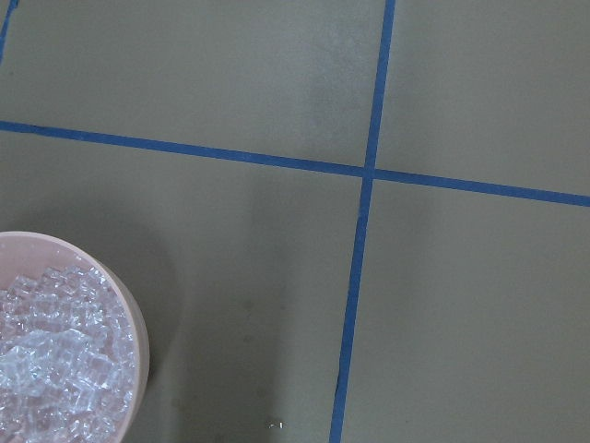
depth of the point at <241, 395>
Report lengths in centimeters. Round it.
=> 39 centimeters
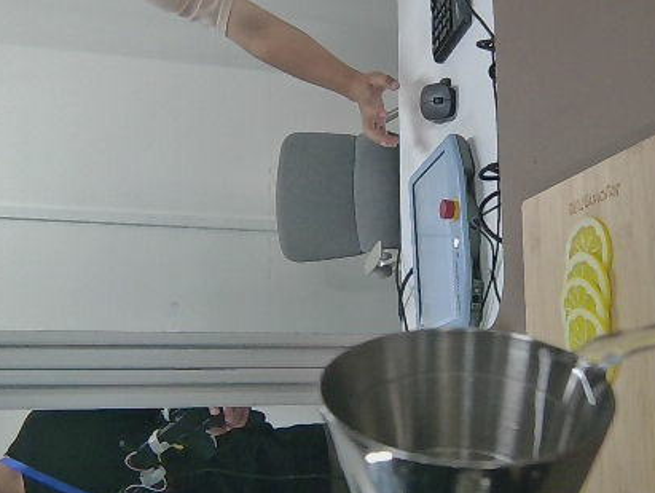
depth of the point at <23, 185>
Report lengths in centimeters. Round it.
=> 256 centimeters
